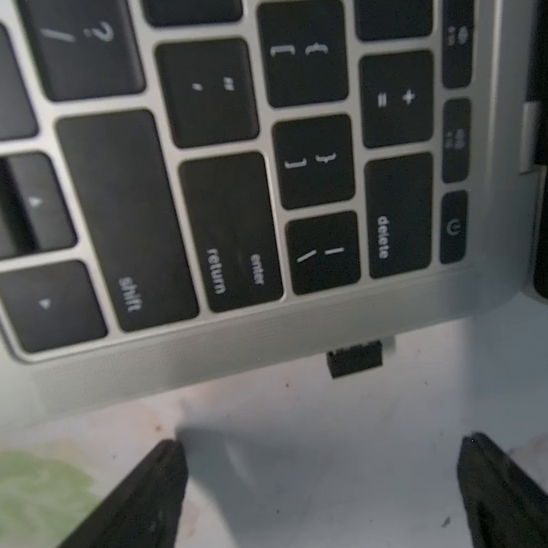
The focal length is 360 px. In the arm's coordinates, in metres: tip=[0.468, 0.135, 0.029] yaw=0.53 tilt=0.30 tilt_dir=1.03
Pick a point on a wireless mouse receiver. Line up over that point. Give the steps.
Wireless mouse receiver: at (355, 355)
Spot straight below the gripper: (304, 417)
Error right in the image ~ 0.014 m
Error up in the image ~ 0.021 m
Image right, in the arm's axes = (cos(yaw), sin(yaw)) = (cos(0.53), sin(0.53)) = (0.863, 0.506)
Image up, in the arm's axes = (-sin(yaw), cos(yaw)) = (-0.506, 0.863)
Move = error right * image right + error up * image up = 0.014 * (0.863, 0.506) + 0.021 * (-0.506, 0.863) = (0.001, 0.025) m
Goal = tip + move = (0.468, 0.135) + (0.001, 0.025) = (0.469, 0.160) m
Length of the move = sqrt(0.001**2 + 0.025**2) = 0.025 m
Lined up already (within 0.02 m)? 0.025 >= 0.02, so no
